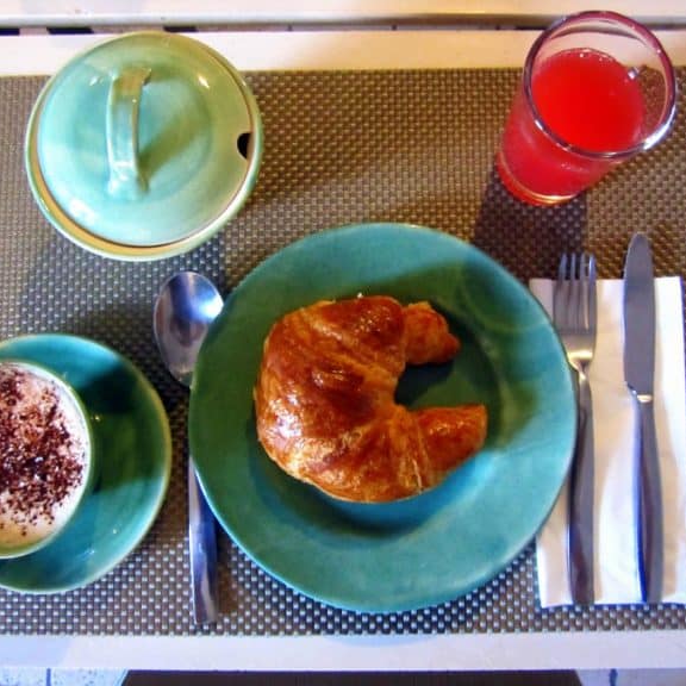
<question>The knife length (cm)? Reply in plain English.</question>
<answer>That's around 21 cm.</answer>
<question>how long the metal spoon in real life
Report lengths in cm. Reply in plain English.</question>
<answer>It measures roughly 20 cm.</answer>
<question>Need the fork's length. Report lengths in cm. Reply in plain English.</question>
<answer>close to 20 cm</answer>
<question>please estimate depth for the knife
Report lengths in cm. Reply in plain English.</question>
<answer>Maybe 59 cm.</answer>
